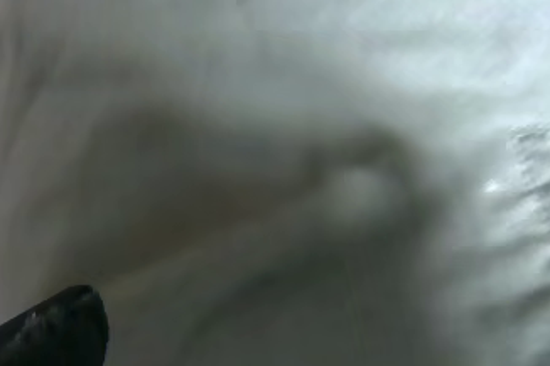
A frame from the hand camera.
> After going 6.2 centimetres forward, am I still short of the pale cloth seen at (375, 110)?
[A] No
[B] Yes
[B]
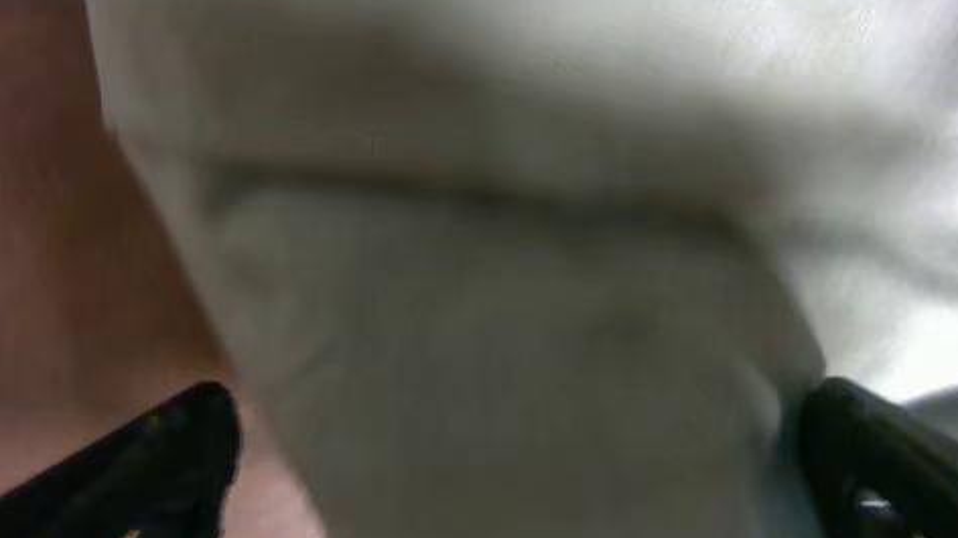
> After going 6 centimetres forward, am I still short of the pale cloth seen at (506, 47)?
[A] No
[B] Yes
[A]
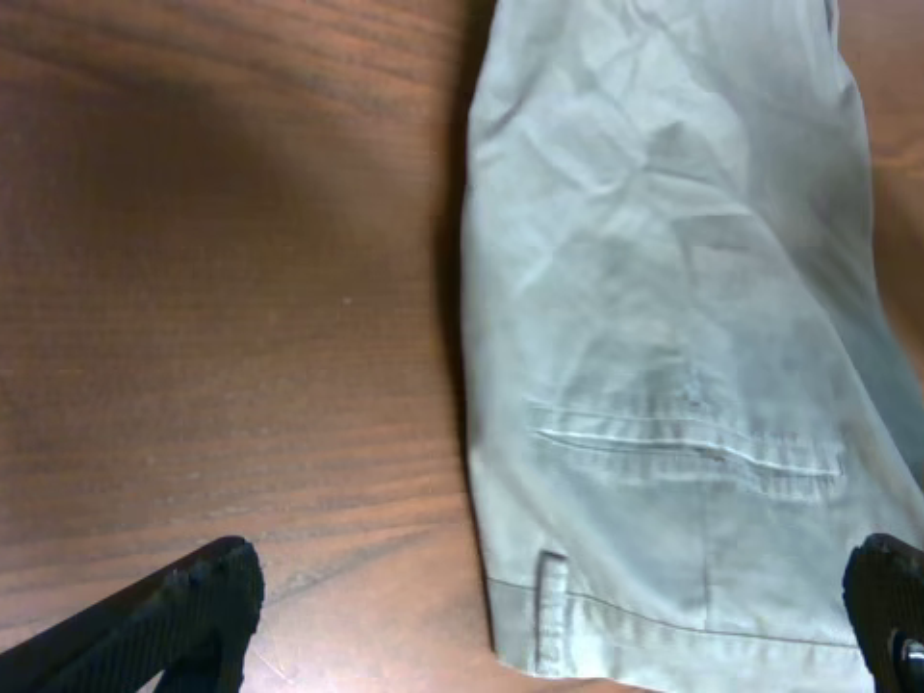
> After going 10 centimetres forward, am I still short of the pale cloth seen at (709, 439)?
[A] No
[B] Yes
[B]
